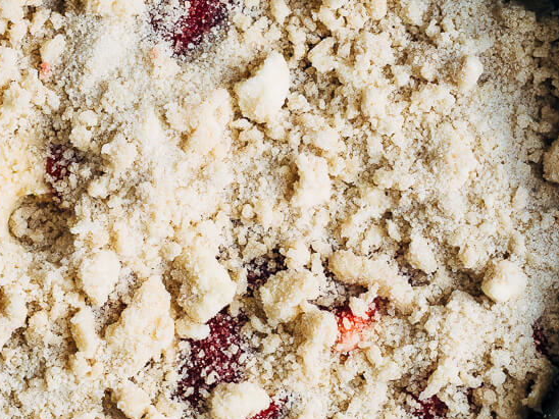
(1) Need depth of the red strawberry piece located at (211, 360) from the camera. (Unit: inches)
Solution: 14.9in
(2) Estimate how far from the lens the surface at (59, 65) is. (Unit: inches)
Solution: 14.7in
(3) In this picture, how far from the camera is the surface at (355, 418) in inches?
Solution: 14.8in
(4) Tell me the distance from the viewpoint to the surface at (22, 206). (Unit: inches)
Solution: 14.9in
